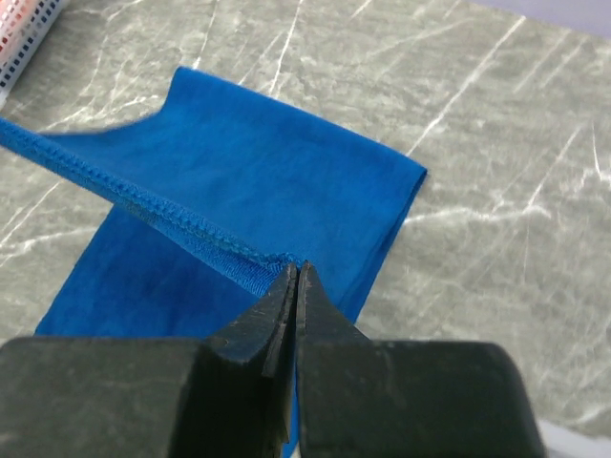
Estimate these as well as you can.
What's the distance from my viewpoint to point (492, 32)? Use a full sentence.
Judging by eye, point (492, 32) is 38.9 centimeters from the camera.
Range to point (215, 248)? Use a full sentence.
Point (215, 248) lies at roughly 19.5 centimeters from the camera.
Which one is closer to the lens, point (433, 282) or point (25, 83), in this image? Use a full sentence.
In the depth comparison of point (433, 282) and point (25, 83), the closer one is point (433, 282).
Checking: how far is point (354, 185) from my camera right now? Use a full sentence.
The depth of point (354, 185) is 36.5 centimeters.
